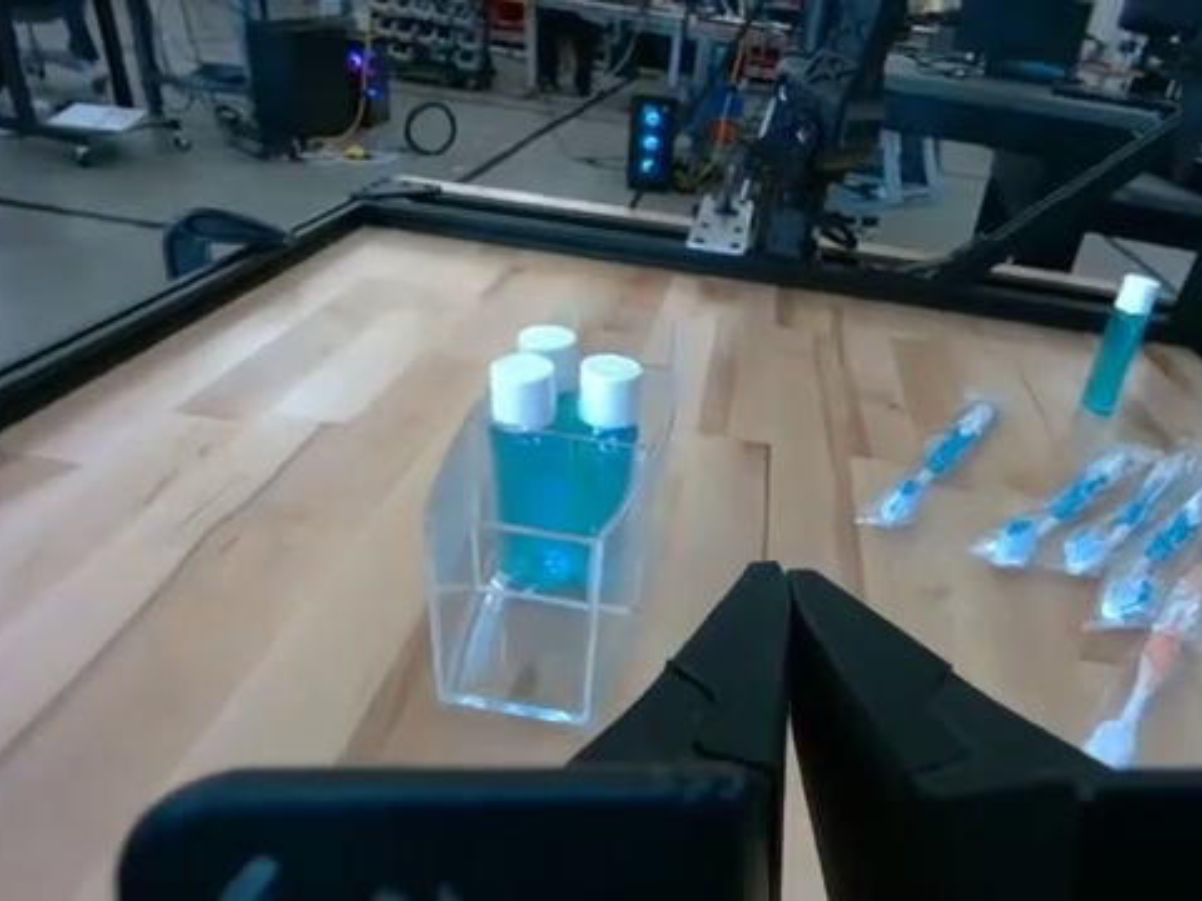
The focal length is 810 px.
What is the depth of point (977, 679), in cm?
29.1
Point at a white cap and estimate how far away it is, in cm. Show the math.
Position in the image: (522, 391)
Edge pixels: (522, 354), (522, 426)
Size in pixels = 426 - 354 = 72 px
Real size ~ 2.4 cm
Distance from the camera = focal length * real size / size in pixels = 810 * 2.4 / 72 = 27.0 cm
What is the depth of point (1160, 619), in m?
0.330
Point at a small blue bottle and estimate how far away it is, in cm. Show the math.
Position in the image: (1140, 289)
Edge pixels: (1094, 413), (1143, 279)
Size in pixels = sqrt((1143 - 1094)**2 + (413 - 279)**2) = 143 px
Real size ~ 8.7 cm
Distance from the camera = focal length * real size / size in pixels = 810 * 8.7 / 143 = 49.3 cm
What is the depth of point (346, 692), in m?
0.245
